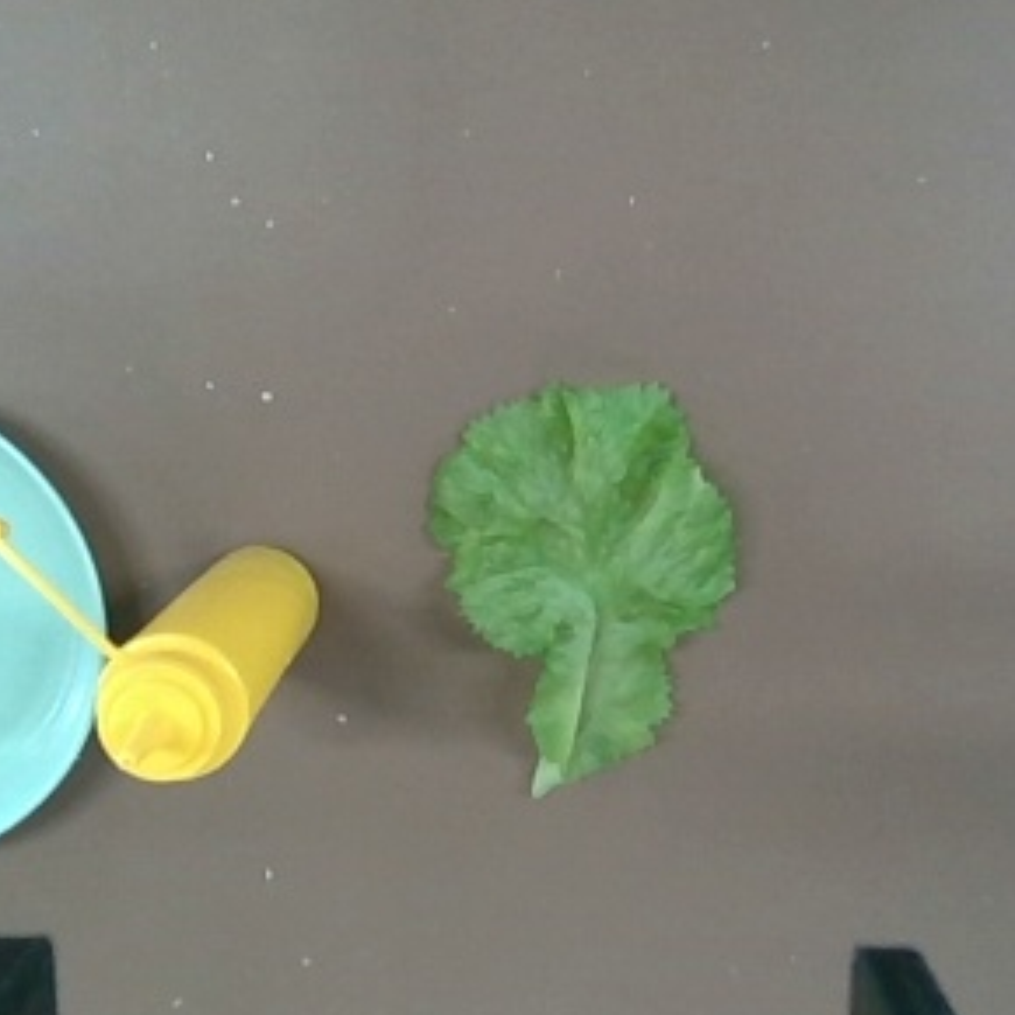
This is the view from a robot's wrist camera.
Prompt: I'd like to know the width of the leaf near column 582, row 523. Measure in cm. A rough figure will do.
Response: 11 centimeters

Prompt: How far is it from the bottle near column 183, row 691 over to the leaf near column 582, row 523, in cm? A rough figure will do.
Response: 19 centimeters

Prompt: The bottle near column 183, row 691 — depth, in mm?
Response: 404 millimeters

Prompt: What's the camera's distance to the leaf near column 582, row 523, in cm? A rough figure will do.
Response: 54 centimeters

